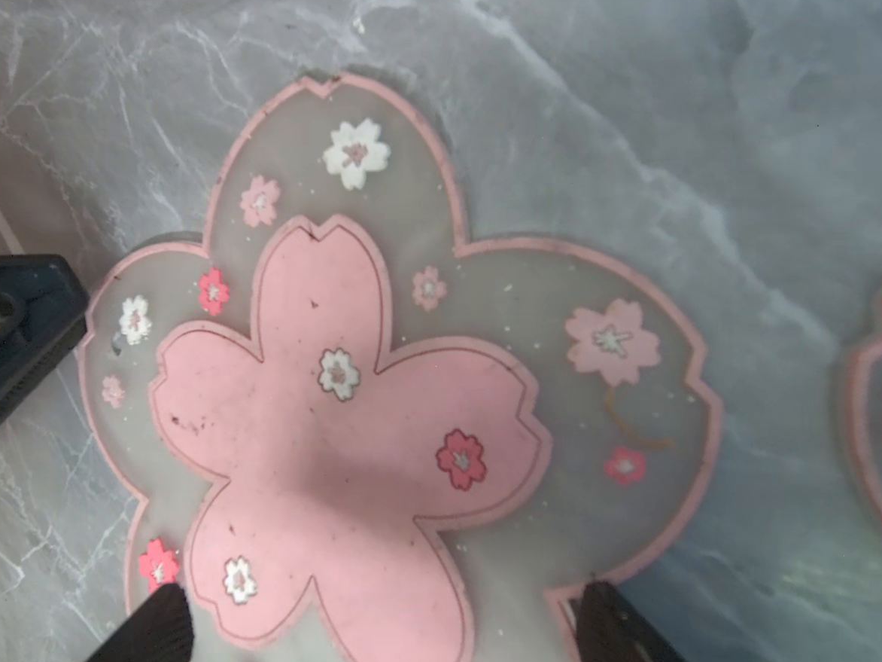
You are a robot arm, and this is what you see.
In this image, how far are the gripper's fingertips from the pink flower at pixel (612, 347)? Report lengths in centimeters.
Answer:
About 6cm.
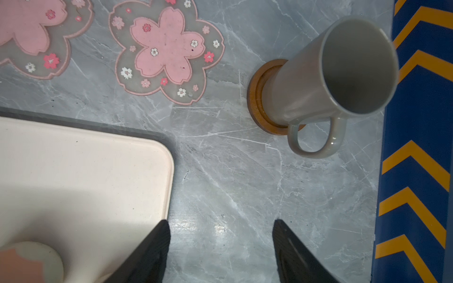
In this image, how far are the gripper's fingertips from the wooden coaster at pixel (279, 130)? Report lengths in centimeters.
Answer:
About 18cm.
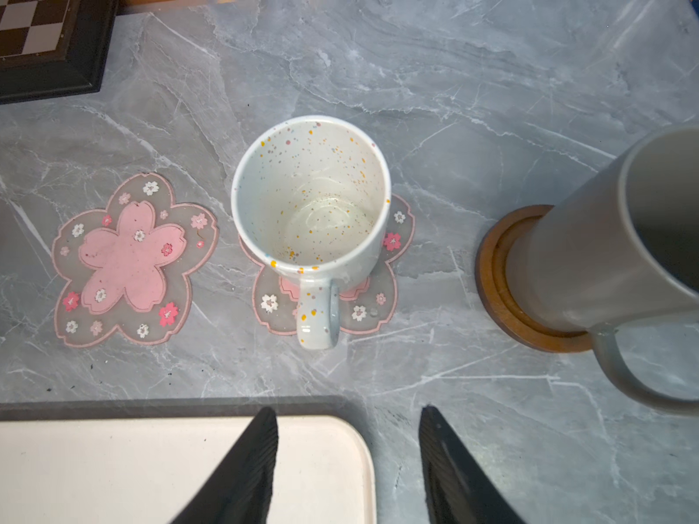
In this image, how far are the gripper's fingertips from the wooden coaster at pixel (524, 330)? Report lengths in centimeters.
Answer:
About 18cm.
